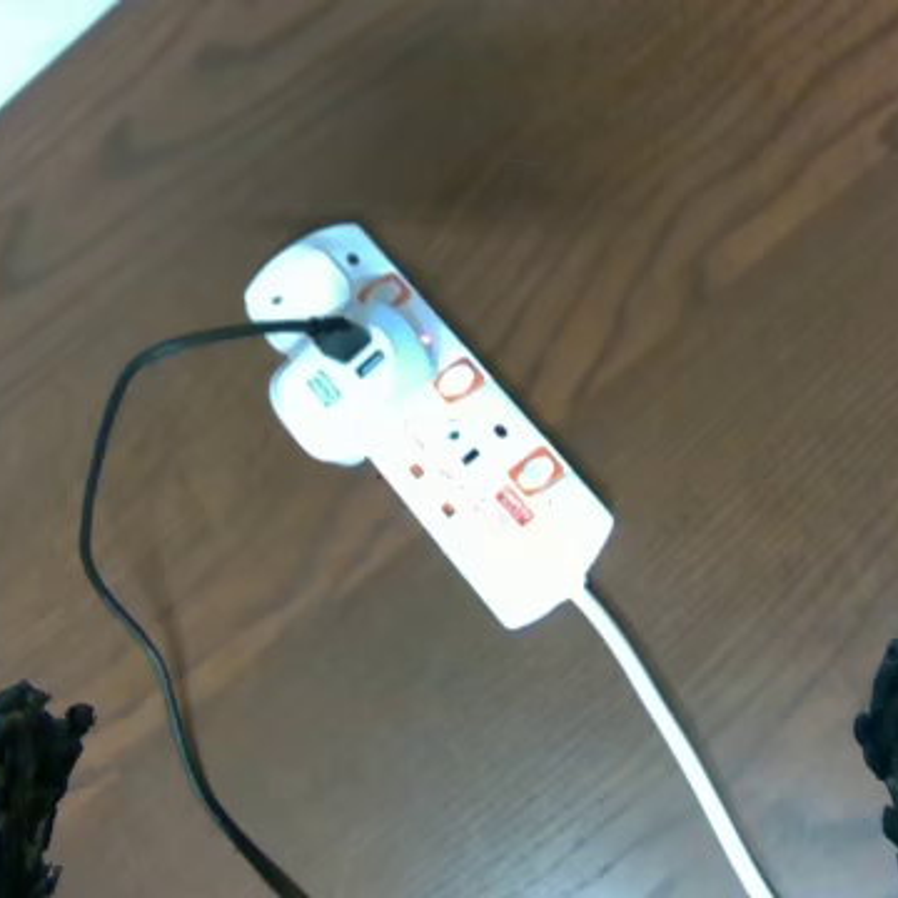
The white adapter @ (407,410) lies ahead of the gripper tips, along the gripper axis, by 26 centimeters.
The white adapter @ (407,410) lies to the gripper's left.
